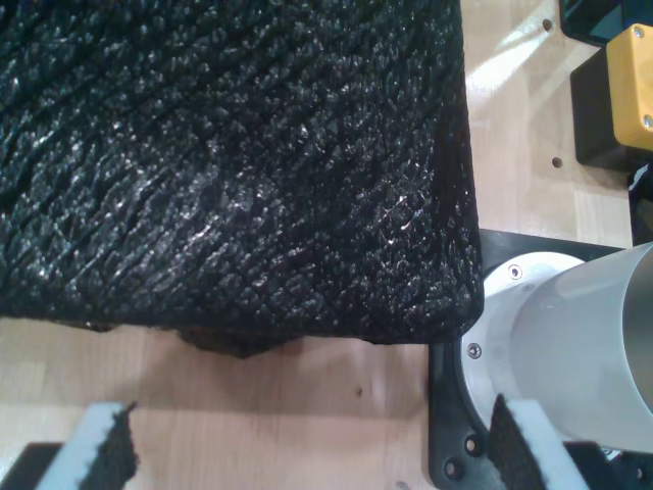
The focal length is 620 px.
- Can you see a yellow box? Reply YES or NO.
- YES
